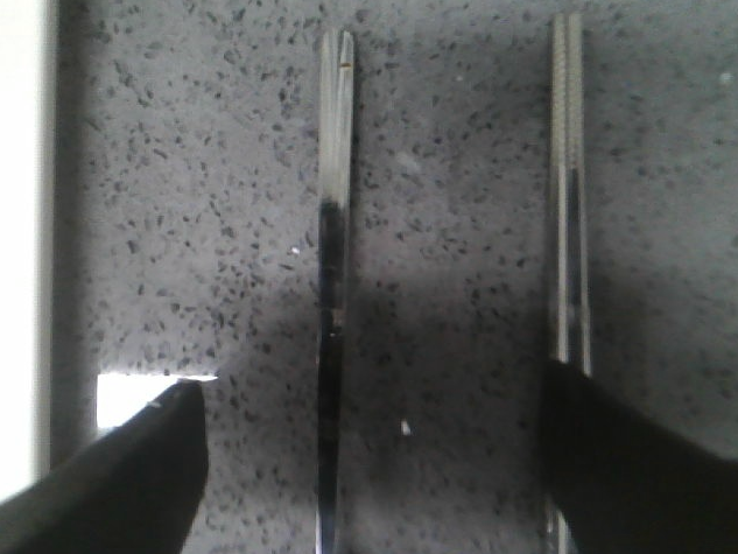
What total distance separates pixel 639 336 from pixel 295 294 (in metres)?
0.089

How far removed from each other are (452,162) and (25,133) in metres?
0.108

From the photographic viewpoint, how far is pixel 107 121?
147 millimetres

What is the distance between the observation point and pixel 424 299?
0.149 metres

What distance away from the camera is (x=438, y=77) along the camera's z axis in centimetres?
14.9

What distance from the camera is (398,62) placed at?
0.148m

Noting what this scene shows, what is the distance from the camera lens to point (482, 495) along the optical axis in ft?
0.492

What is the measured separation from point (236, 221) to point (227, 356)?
1.37 inches

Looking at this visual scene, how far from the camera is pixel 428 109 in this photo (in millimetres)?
148

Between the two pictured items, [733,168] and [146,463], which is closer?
[146,463]

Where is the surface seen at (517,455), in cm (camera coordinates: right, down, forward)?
(3.8, 4.6, 15.0)

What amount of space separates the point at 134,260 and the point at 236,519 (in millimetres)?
71

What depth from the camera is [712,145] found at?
0.150m

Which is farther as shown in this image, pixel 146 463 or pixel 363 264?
pixel 363 264

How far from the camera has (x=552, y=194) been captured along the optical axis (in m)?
0.148

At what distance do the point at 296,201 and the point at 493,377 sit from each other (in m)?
0.068

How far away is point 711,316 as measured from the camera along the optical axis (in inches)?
5.92

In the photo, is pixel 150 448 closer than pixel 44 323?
Yes

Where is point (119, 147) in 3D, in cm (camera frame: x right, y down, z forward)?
(-6.4, -3.3, 14.7)

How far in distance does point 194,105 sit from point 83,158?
31 mm

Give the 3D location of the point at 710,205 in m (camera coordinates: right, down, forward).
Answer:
(0.088, -0.018, 0.150)
